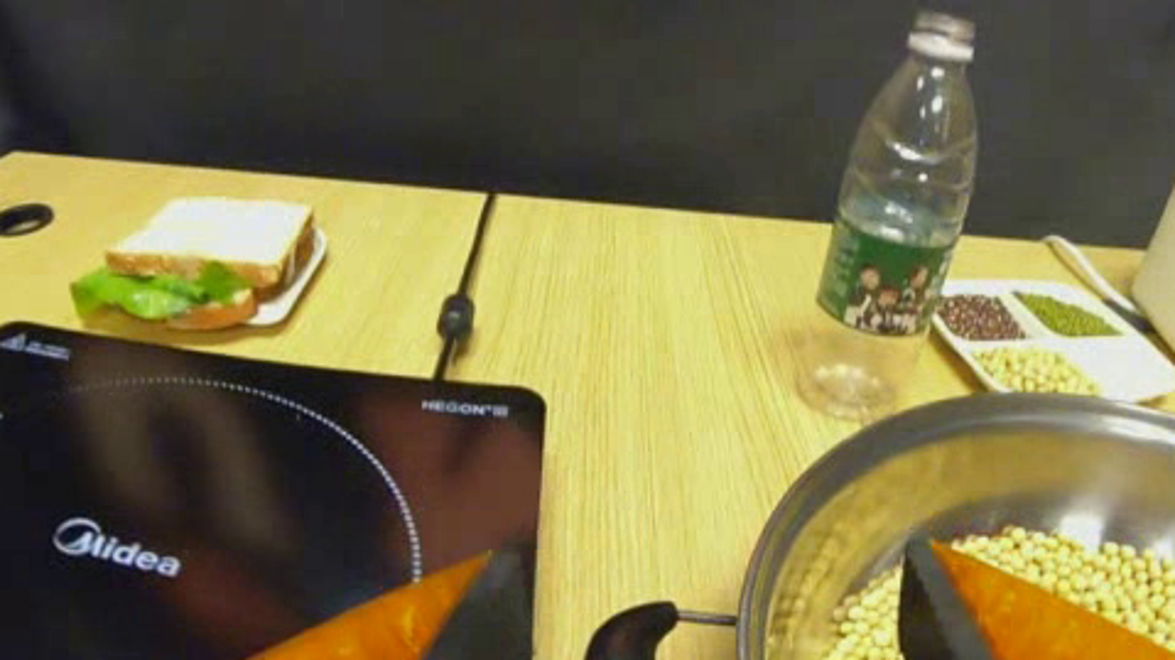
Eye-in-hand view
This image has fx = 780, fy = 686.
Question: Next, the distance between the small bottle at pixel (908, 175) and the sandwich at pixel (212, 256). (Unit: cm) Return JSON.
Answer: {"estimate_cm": 36.9}

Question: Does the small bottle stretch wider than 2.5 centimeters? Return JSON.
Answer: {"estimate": true}

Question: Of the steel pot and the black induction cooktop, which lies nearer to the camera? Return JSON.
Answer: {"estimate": "black induction cooktop"}

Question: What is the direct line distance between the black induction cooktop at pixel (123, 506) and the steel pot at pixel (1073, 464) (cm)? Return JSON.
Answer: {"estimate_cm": 36.5}

